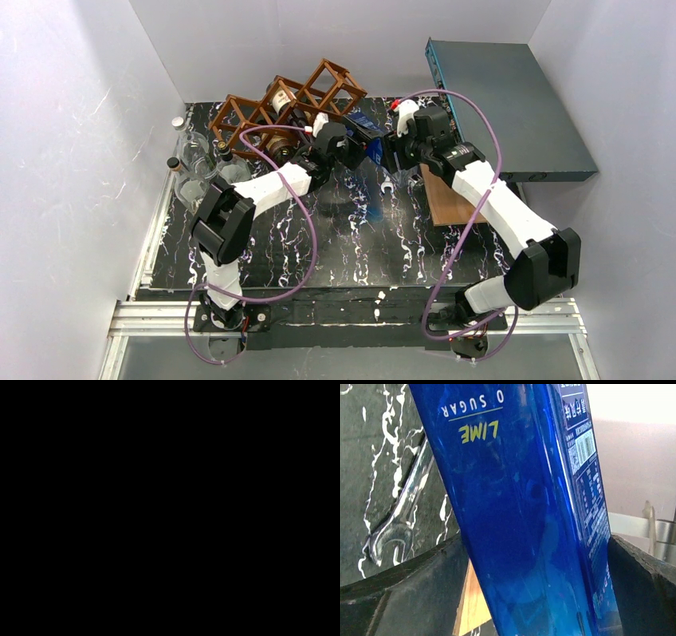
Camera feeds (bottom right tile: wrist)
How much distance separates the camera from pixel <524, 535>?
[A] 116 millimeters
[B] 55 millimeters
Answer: [A]
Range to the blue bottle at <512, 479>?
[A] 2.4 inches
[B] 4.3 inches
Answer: [B]
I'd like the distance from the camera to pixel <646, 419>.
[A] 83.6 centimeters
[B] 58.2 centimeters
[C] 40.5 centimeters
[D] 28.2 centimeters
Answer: [B]
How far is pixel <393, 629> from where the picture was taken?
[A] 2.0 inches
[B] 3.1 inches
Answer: [B]
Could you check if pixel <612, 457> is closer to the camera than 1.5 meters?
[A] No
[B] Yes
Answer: [B]
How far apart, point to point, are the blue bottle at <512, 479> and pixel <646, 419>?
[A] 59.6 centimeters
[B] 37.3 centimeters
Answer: [A]
